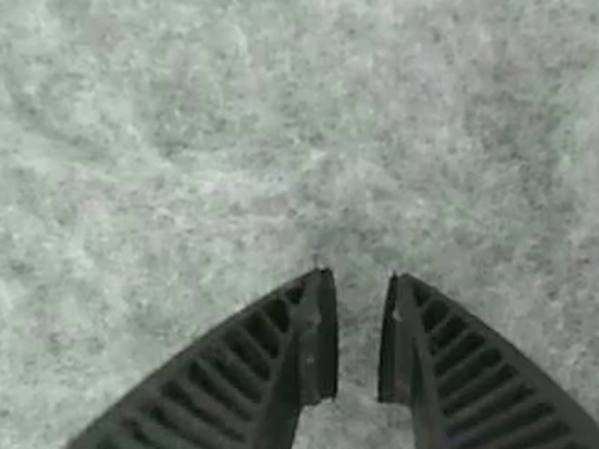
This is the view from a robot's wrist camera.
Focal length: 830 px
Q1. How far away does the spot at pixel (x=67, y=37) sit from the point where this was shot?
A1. The spot at pixel (x=67, y=37) sits about 12.5cm away.

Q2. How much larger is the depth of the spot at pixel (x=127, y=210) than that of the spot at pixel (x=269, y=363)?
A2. 2.2cm behind.

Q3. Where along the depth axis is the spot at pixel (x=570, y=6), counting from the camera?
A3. Depth: 12.5cm.

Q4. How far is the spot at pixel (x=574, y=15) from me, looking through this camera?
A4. I'd estimate 12.5cm.

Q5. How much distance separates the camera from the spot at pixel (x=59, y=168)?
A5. The spot at pixel (x=59, y=168) sits about 12.7cm away.

